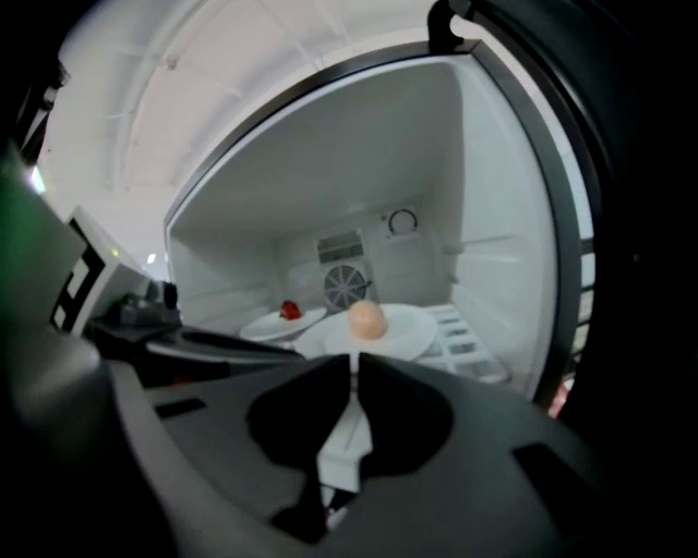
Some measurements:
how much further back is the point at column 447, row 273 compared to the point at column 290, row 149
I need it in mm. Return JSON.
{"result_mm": 112}
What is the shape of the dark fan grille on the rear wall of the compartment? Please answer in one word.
Round
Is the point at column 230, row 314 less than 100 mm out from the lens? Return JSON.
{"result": false}
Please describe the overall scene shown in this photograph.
A wide-angle view looks past dark gripper jaws into an open, pale compartment that resembles the inside of a refrigerator or freezer. Two white plates rest inside, one holding a rounded, light-brown object and the other a small red item. A vent is visible on the rear wall, and a white ceiling can be seen above the compartment.
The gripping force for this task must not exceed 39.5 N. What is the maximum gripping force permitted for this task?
The maximum permitted gripping force is 39.5 N.
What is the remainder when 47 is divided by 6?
The remainder is 5.
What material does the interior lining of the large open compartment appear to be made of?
The interior lining appears to be made of smooth, light-coloured plastic.
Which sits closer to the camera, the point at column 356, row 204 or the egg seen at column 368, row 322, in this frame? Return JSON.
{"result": "egg seen at column 368, row 322"}
